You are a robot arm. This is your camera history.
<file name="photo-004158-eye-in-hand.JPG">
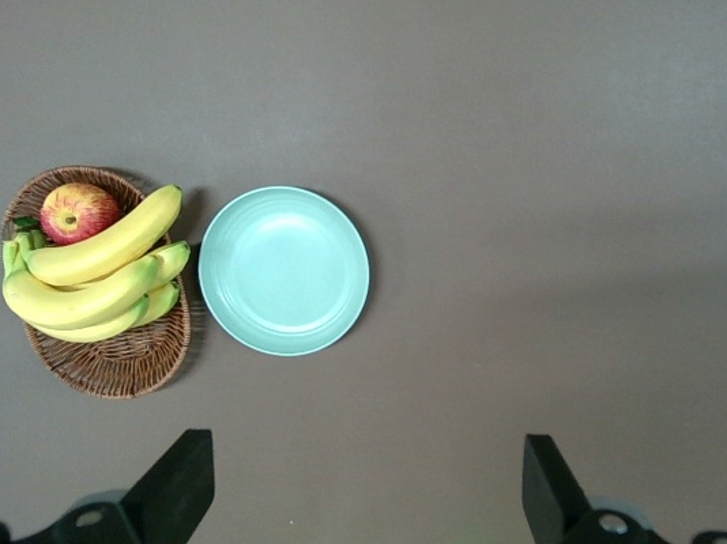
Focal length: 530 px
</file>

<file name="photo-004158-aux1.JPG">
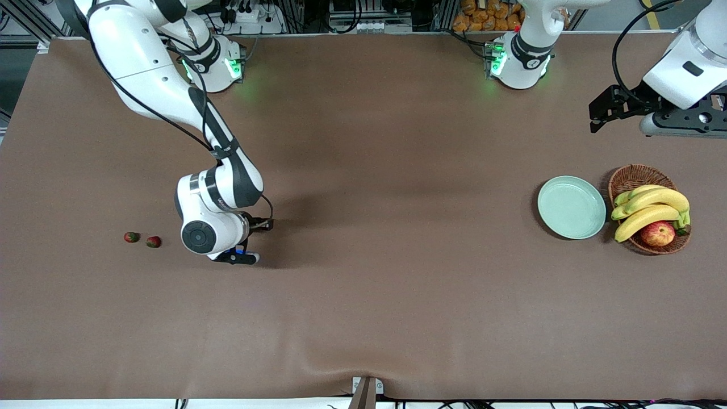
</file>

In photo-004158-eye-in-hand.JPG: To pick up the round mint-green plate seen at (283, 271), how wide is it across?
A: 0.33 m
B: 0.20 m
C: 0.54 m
B: 0.20 m
